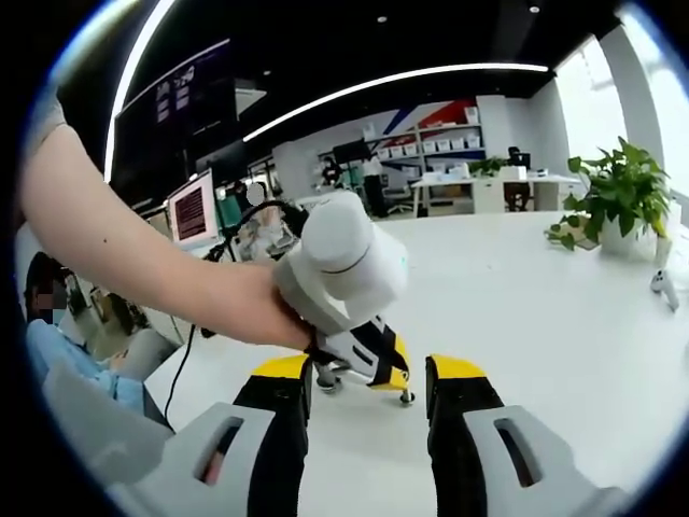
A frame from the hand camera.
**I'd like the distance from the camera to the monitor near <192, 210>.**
It's about 25 in away.

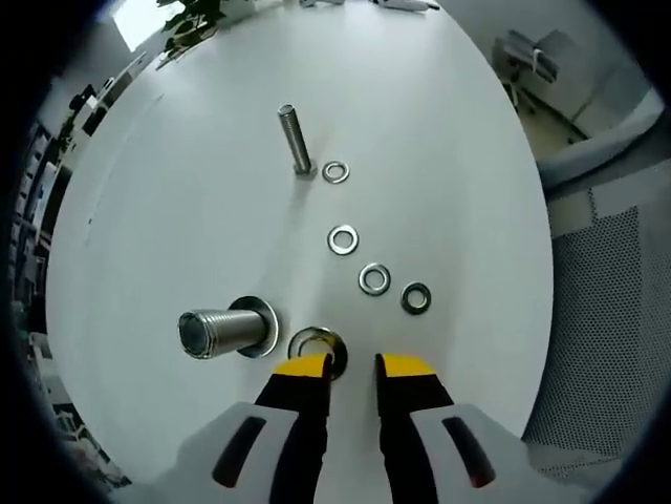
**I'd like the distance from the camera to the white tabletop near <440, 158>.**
It's about 6 in away.

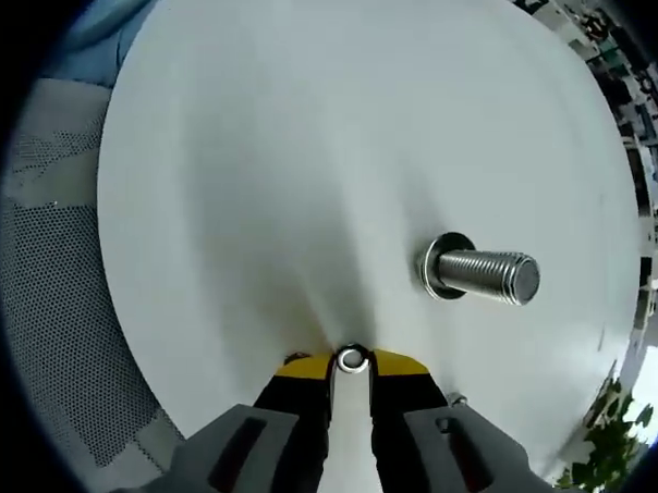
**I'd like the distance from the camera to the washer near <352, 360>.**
It's about 5 in away.

